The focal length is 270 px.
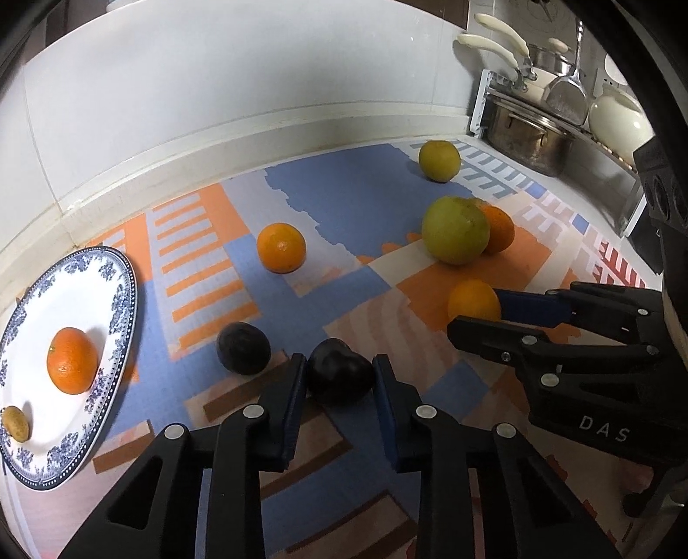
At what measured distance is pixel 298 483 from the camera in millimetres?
89

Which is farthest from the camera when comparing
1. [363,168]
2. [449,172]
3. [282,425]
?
[363,168]

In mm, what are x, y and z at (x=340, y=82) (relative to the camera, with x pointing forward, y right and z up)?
(290, -4, 265)

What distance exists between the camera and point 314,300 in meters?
0.16

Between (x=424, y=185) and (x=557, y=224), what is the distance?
0.19 meters

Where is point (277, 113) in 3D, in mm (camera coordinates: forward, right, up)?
(276, -79, 204)

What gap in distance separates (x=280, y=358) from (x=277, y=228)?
0.259 feet

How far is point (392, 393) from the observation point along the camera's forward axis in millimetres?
87

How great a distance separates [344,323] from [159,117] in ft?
0.91

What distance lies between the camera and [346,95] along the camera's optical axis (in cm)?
30.9

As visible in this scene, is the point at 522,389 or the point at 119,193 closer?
the point at 522,389

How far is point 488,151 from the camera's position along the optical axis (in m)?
0.42

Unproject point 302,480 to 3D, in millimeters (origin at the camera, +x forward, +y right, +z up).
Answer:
(90, -18, -86)

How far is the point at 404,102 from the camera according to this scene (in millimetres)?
372

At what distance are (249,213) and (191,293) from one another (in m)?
0.09

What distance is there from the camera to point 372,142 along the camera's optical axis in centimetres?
35.3

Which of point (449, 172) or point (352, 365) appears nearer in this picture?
point (352, 365)

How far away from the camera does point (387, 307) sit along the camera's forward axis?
158mm

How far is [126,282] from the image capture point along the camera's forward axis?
14.4 centimetres

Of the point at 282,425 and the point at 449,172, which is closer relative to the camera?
the point at 282,425

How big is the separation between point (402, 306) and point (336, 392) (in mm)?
74

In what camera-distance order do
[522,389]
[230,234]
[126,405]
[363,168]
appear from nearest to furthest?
[126,405] → [522,389] → [230,234] → [363,168]

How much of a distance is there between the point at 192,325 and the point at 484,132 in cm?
62.4
